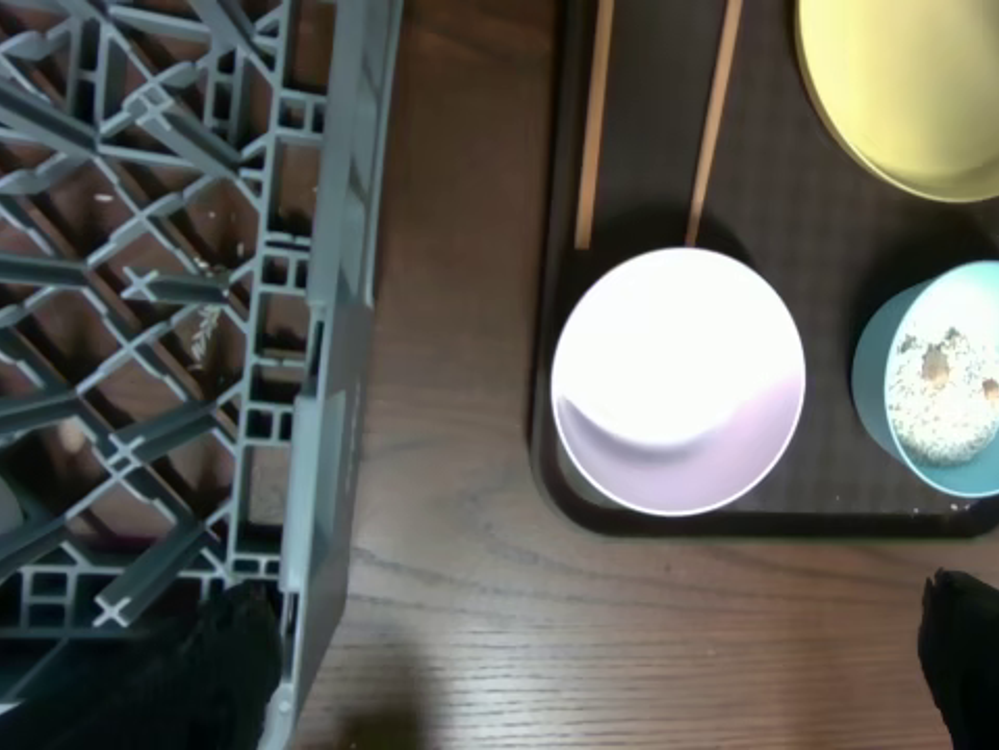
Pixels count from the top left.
To reach the round yellow plate near (945,80) from the image centre, should the gripper move towards or away from the image's right edge? Towards
In a right-to-left scan of the image, is the black tray near (843,240) met before or after the midpoint? Before
If the camera turned toward the round yellow plate near (945,80) and badly overshot, from which edge of the view would the round yellow plate near (945,80) leave, left or right? Left
